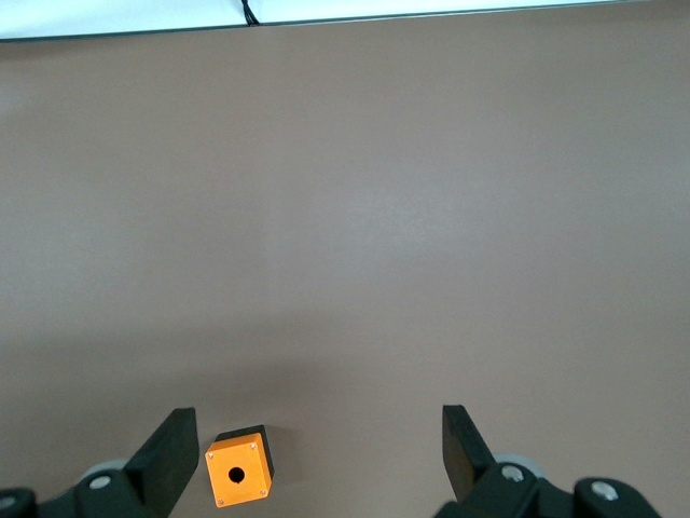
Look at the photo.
Checking: how far is the point at column 294, row 499 from my camera right now, in millimetres? 636 mm
the depth at the point at column 657, row 458, in millimetres? 647 mm
Tell me how far into the scene the point at column 378, row 198 sits, measured from the camera. Give it in millimetres. 631 mm
Give me the range from the camera to the point at column 369, row 410. Give it in millimetres. 637 mm
Straight-line distance, the point at column 221, row 471 to the point at column 378, row 198, in millimetres? 446 mm
